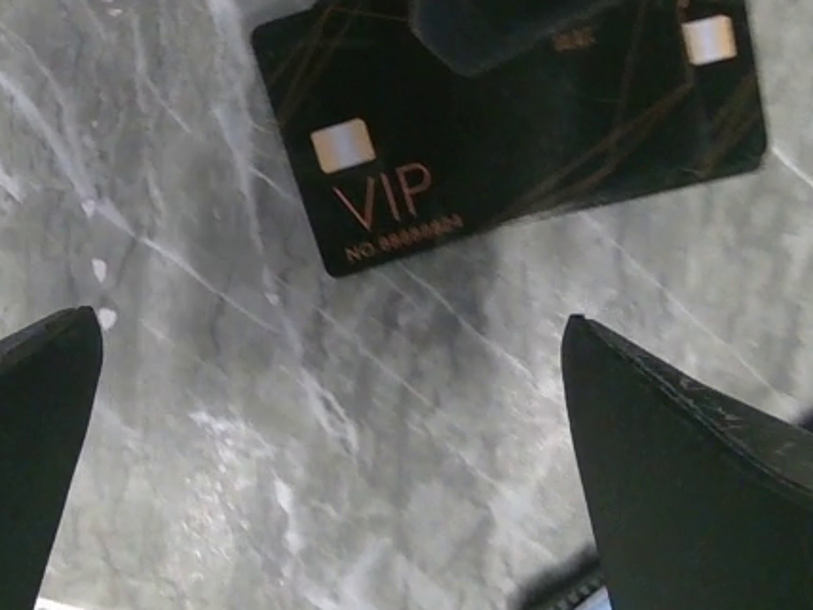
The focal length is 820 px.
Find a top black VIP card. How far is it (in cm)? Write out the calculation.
Pixel: (434, 154)
Endpoints: (286, 144), (748, 25)
Size in pixels = √((748 − 286)² + (144 − 25)²) = 477 px
True size ≈ 9.9 cm
Depth = focal length × true size ÷ size in pixels = 820 × 9.9 ÷ 477 = 17.0 cm
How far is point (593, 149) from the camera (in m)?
0.17
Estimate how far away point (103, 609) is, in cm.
18.7
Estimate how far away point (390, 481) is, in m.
0.19
